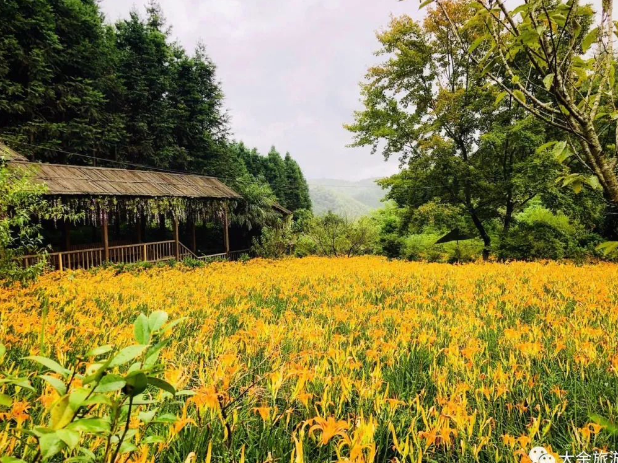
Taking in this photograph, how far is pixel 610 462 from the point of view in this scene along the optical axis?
149 cm

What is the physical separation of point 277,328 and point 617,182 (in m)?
2.59

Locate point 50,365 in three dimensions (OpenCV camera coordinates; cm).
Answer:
(-52, 27, 70)

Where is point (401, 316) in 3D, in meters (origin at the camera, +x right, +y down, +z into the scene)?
(1.01, 0.92, 3.73)

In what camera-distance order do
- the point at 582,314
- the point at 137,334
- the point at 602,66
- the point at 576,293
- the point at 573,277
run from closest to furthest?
the point at 137,334 → the point at 602,66 → the point at 582,314 → the point at 576,293 → the point at 573,277

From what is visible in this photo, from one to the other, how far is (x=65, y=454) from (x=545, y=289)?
6.20 meters

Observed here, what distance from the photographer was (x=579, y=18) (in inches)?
74.6

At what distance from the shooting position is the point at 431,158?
563 inches

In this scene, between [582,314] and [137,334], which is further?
[582,314]

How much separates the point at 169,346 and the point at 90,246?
705 inches

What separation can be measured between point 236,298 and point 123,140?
22.7m

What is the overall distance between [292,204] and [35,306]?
1853 inches

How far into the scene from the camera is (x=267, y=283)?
21.6 feet

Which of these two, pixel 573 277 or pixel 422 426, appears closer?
pixel 422 426

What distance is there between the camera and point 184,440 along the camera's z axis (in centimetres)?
165

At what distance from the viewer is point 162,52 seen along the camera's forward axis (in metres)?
26.1

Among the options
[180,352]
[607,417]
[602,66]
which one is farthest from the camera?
[180,352]

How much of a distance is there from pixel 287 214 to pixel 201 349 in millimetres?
22256

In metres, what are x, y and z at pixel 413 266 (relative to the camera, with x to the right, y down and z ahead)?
(2.93, 0.98, 9.67)

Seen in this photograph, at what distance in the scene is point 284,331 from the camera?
329 centimetres

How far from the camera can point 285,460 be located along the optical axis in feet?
5.36

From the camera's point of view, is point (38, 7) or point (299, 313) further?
point (38, 7)

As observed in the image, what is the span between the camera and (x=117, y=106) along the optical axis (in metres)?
24.0
